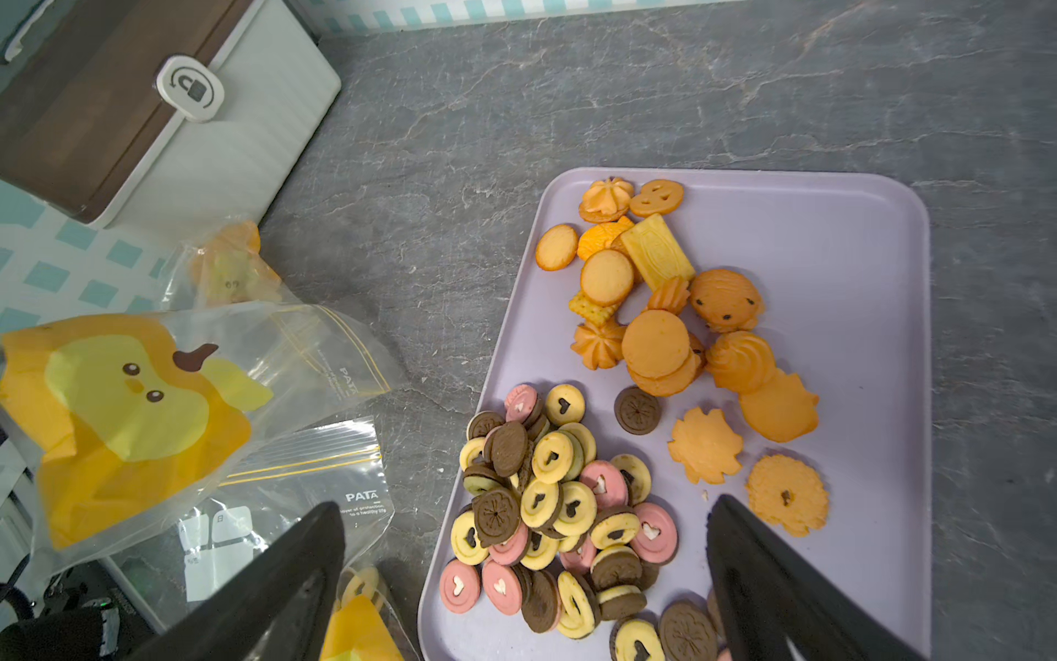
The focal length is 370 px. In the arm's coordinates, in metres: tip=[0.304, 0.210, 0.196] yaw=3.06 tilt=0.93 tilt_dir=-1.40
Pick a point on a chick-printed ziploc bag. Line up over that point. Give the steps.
Chick-printed ziploc bag: at (141, 400)
Where the gripper would land: (598, 513)
Error right in the picture ~ -0.222 m
Error up in the picture ~ 0.049 m
Picture right, in the arm's axes = (cos(yaw), sin(yaw)) = (cos(3.06), sin(3.06)) = (-0.997, 0.082)
Picture up, in the arm's axes = (-sin(yaw), cos(yaw)) = (-0.082, -0.997)
Move = error right * picture right + error up * picture up = -0.222 * (-0.997, 0.082) + 0.049 * (-0.082, -0.997) = (0.217, -0.067) m
Goal = tip + move = (0.304, 0.210) + (0.217, -0.067) = (0.521, 0.143) m
Distance to move = sqrt(0.217**2 + (-0.067)**2) = 0.227 m
Lined up before the move (within 0.02 m)? 0.227 >= 0.02, so no
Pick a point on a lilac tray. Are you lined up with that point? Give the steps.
Lilac tray: at (827, 237)
Where the gripper would land: (598, 513)
Error right in the picture ~ 0.172 m
Error up in the picture ~ 0.169 m
Picture right, in the arm's axes = (cos(yaw), sin(yaw)) = (cos(3.06), sin(3.06)) = (-0.997, 0.082)
Picture up, in the arm's axes = (-sin(yaw), cos(yaw)) = (-0.082, -0.997)
Move = error right * picture right + error up * picture up = 0.172 * (-0.997, 0.082) + 0.169 * (-0.082, -0.997) = (-0.185, -0.154) m
Goal = tip + move = (0.304, 0.210) + (-0.185, -0.154) = (0.119, 0.056) m
Distance to move = sqrt((-0.185)**2 + (-0.154)**2) = 0.241 m
Lined up (within 0.02 m)? 0.241 >= 0.02, so no
